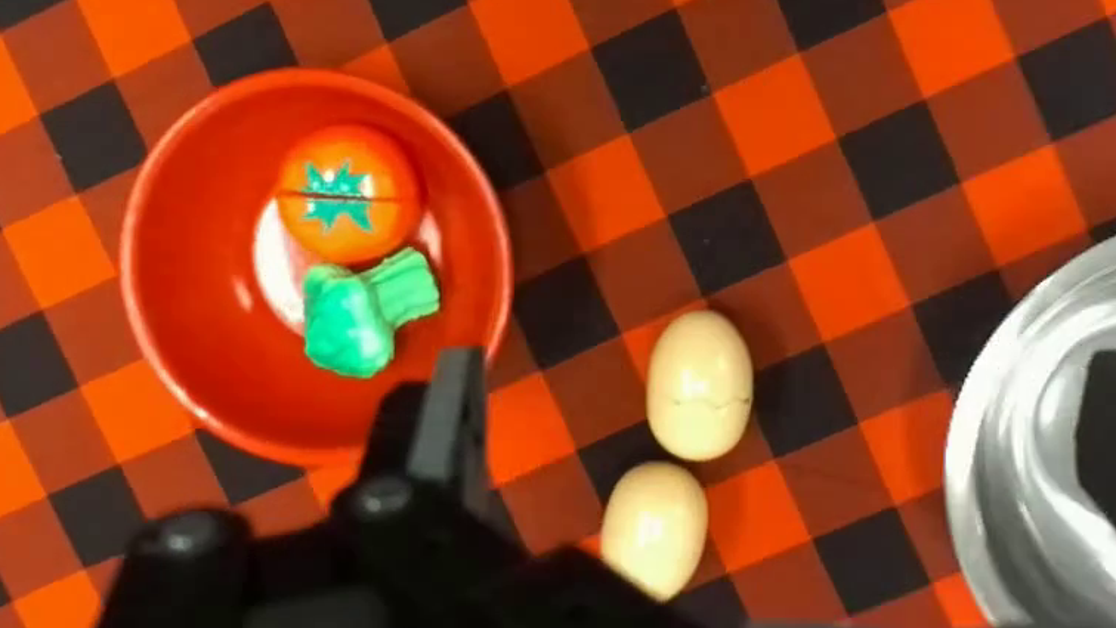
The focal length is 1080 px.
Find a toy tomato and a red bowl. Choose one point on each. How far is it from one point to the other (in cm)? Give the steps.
Toy tomato: pixel (346, 176), depth: about 43.8 cm
Red bowl: pixel (209, 275), depth: about 47.4 cm
Difference in the image plane: about 7.9 cm
Depth difference = 47.4 - 43.8 = 3.6 cm
Total distance = sqrt(difference in the image plane^2 + depth difference^2) = sqrt(7.9^2 + 3.6^2) = 8.7 cm
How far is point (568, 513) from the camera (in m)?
0.494
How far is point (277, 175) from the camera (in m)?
0.480
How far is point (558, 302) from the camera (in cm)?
48.2
